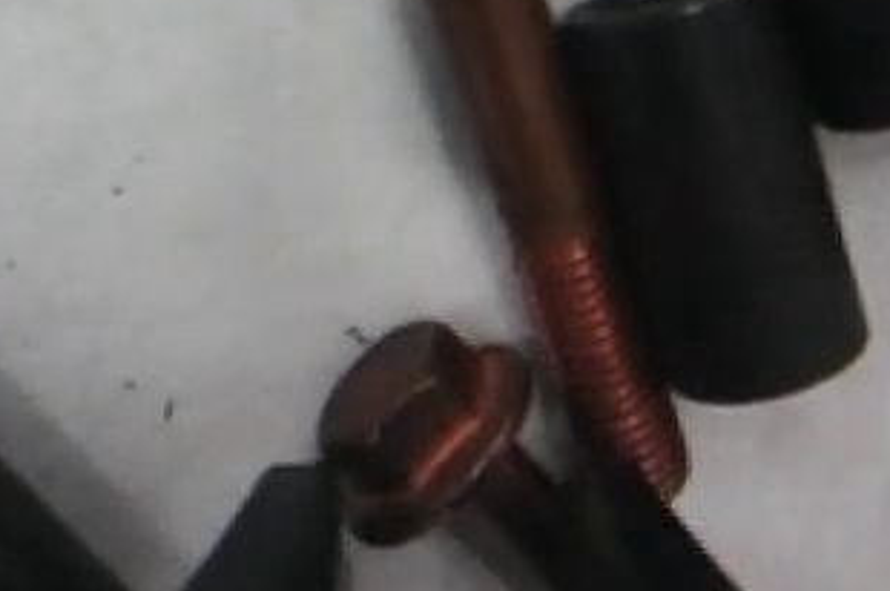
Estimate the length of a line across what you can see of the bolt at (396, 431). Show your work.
Actual size ≈ 1.8 cm
Endpoints: (321, 418), (531, 456)
Apparent size = √((531 − 321)² + (456 − 418)²) = 213 px
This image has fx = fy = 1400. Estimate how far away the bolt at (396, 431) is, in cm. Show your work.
Depth = focal length × actual size ÷ apparent size = 1400 × 1.8 ÷ 213 = 11.8 cm
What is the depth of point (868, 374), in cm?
12.5
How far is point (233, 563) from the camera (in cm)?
9.4
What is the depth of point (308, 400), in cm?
12.0
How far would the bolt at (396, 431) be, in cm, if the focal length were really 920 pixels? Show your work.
Depth = focal length × actual size ÷ apparent size = 920 × 1.8 ÷ 213 = 7.8 cm
